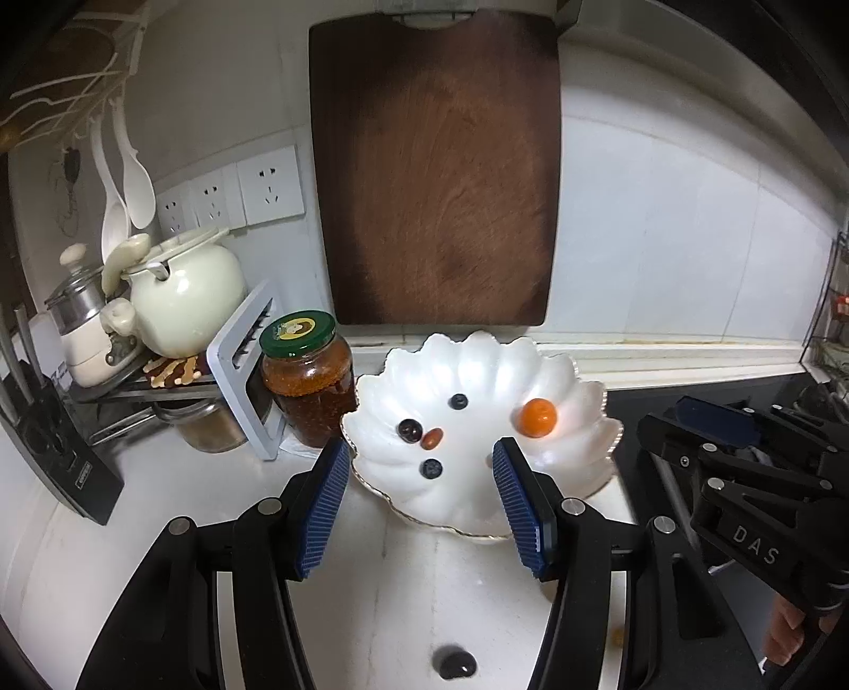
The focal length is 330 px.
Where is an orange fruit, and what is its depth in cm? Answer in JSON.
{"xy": [537, 417], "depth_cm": 34.6}
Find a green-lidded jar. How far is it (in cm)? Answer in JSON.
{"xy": [308, 365], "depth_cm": 31.0}
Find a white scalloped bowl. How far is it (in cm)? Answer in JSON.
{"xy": [499, 377], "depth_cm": 42.9}
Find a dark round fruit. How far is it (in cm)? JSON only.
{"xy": [408, 430], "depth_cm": 35.3}
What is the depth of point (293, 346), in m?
0.294
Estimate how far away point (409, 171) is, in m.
0.302
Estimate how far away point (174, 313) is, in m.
0.270
